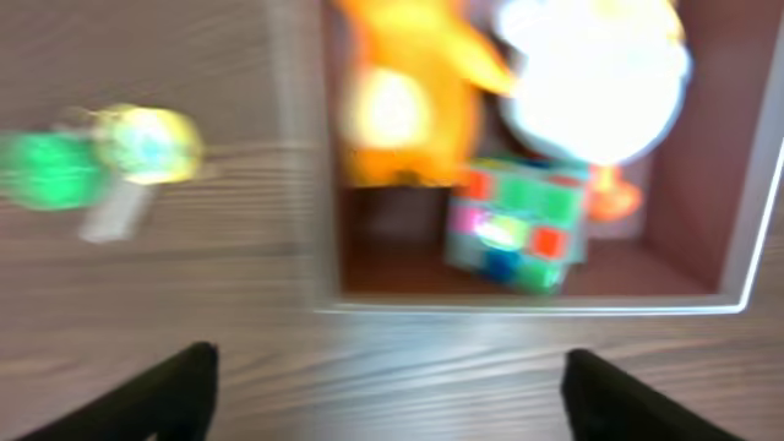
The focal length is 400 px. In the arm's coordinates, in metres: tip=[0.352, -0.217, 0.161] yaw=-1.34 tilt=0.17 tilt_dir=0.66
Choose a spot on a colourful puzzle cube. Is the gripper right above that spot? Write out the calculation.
Colourful puzzle cube: pixel (518, 201)
Spot straight below the gripper: (412, 193)
Error right in the picture ≈ 0.053 m
Error up in the picture ≈ 0.014 m, ignoring height (the point only appears below the landing spot because of the viewpoint)
Picture right, in the arm's axes = (cos(yaw), sin(yaw)) = (cos(-1.34), sin(-1.34)) = (0.229, -0.973)
Picture up, in the arm's axes = (-sin(yaw), cos(yaw)) = (0.973, 0.229)
Move = error right × picture right + error up × picture up = 0.053 × (0.229, -0.973) + 0.014 × (0.973, 0.229) = (0.026, -0.048) m
Goal = tip + move = (0.352, -0.217) + (0.026, -0.048) = (0.378, -0.265) m
Distance to move = √(0.026² + (-0.048)²) = 0.055 m
Lined up (within 0.02 m)? 0.055 ≥ 0.02, so no
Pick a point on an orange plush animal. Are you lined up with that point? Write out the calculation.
Orange plush animal: pixel (425, 59)
Spot straight below the gripper: (412, 193)
Error right in the picture ≈ 0.007 m
Error up in the picture ≈ 0.077 m
Picture right, in the arm's axes = (cos(yaw), sin(yaw)) = (cos(-1.34), sin(-1.34)) = (0.229, -0.973)
Picture up, in the arm's axes = (-sin(yaw), cos(yaw)) = (0.973, 0.229)
Move = error right × picture right + error up × picture up = 0.007 × (0.229, -0.973) + 0.077 × (0.973, 0.229) = (0.077, 0.011) m
Goal = tip + move = (0.352, -0.217) + (0.077, 0.011) = (0.429, -0.206) m
Distance to move = √(0.077² + 0.011²) = 0.078 m
Lined up (within 0.02 m)? 0.078 ≥ 0.02, so no
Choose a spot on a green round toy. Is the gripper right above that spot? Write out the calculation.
Green round toy: pixel (58, 177)
Spot straight below the gripper: (412, 193)
Error right in the picture ≈ -0.234 m
Error up in the picture ≈ 0.010 m
Picture right, in the arm's axes = (cos(yaw), sin(yaw)) = (cos(-1.34), sin(-1.34)) = (0.229, -0.973)
Picture up, in the arm's axes = (-sin(yaw), cos(yaw)) = (0.973, 0.229)
Move = error right × picture right + error up × picture up = -0.234 × (0.229, -0.973) + 0.010 × (0.973, 0.229) = (-0.044, 0.230) m
Goal = tip + move = (0.352, -0.217) + (-0.044, 0.230) = (0.308, 0.013) m
Distance to move = √((-0.044)² + 0.230²) = 0.234 m
Lined up (within 0.02 m)? 0.234 ≥ 0.02, so no
